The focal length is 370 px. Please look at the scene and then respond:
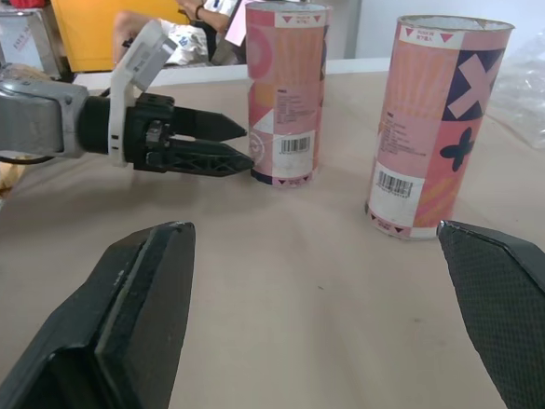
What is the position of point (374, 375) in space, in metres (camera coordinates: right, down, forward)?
(0.052, 0.088, 0.187)

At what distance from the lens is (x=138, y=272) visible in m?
0.067

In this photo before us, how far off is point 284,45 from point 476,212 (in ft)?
0.693

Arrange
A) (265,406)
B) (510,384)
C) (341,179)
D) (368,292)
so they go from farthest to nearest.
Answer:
(341,179), (368,292), (265,406), (510,384)

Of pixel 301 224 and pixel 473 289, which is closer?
pixel 473 289

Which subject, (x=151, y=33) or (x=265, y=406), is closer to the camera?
(x=265, y=406)

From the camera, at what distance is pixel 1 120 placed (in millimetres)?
274

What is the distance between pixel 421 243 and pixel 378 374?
12.4cm

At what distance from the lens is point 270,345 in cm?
20.2

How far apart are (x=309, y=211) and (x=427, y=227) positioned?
9.5 centimetres

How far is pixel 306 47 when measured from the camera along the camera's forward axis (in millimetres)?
270

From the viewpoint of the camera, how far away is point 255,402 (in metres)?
0.175

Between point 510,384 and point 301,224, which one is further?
point 301,224

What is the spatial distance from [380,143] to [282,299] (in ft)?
0.420

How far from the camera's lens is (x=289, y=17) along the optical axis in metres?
0.253

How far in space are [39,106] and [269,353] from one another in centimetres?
24.4

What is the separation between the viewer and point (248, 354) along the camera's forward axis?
19.6cm

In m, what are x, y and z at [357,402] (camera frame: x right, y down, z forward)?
(0.041, 0.095, 0.176)

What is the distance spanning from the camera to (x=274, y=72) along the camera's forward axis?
0.276 meters

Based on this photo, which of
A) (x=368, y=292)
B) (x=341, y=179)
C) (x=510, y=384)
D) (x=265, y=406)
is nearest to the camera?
(x=510, y=384)

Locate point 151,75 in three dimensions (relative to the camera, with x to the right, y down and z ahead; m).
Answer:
(-0.094, -0.100, 0.285)

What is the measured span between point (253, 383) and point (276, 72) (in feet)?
0.695

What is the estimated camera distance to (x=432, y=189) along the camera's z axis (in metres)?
0.248
